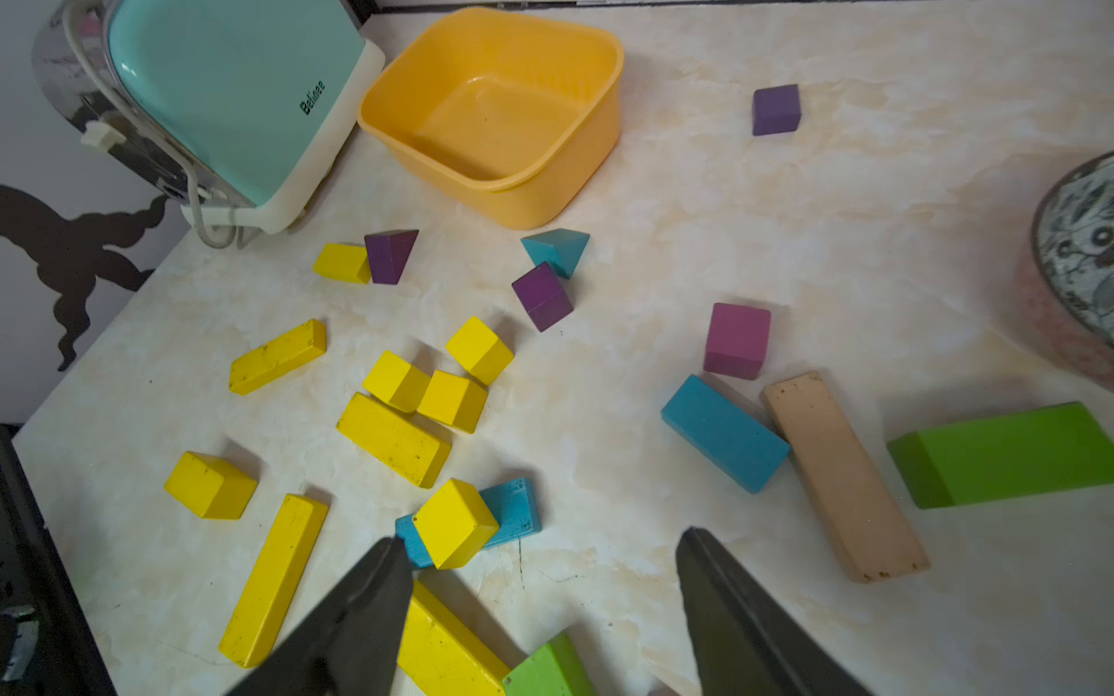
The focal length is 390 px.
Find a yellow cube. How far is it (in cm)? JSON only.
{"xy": [454, 520], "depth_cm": 20.8}
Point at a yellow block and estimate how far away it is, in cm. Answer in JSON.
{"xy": [272, 583], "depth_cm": 25.7}
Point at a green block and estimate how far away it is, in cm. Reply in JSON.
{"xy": [992, 467], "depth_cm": 16.3}
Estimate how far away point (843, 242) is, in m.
0.251
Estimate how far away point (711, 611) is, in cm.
8.0
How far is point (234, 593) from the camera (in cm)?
28.0
